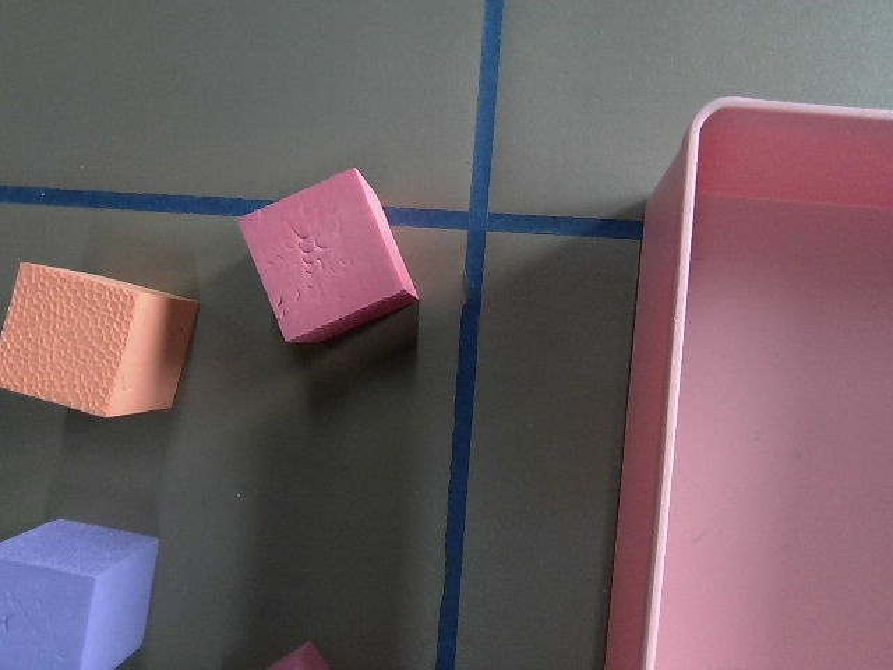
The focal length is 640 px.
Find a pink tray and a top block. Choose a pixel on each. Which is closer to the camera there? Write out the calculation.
Pink tray: pixel (755, 561), depth ≈ 33.3 cm
Top block: pixel (91, 342), depth ≈ 29.6 cm
Compare the depths: 29.6 < 33.3
Closer to the camera: top block
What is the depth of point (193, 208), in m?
0.358
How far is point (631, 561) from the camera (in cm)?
28.6
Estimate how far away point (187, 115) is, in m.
0.359
